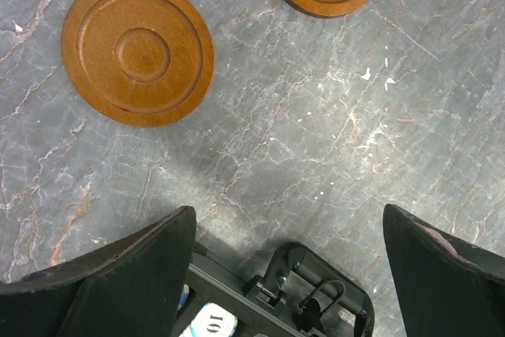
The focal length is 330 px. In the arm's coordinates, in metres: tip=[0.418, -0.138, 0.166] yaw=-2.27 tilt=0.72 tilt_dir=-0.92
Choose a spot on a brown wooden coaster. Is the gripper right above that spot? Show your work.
Brown wooden coaster: pixel (137, 46)
Spot straight below the gripper: (257, 162)
Error right in the image ≈ -0.092 m
Error up in the image ≈ 0.096 m
Image right, in the arm's axes = (cos(yaw), sin(yaw)) = (cos(-2.27), sin(-2.27)) = (-0.644, -0.765)
Image up, in the arm's axes = (-sin(yaw), cos(yaw)) = (0.765, -0.644)
Move = error right × image right + error up × image up = -0.092 × (-0.644, -0.765) + 0.096 × (0.765, -0.644) = (0.133, 0.009) m
Goal = tip + move = (0.418, -0.138) + (0.133, 0.009) = (0.551, -0.129) m
Distance to move = √(0.133² + 0.009²) = 0.133 m
Lined up (within 0.02 m)? 0.133 ≥ 0.02, so no
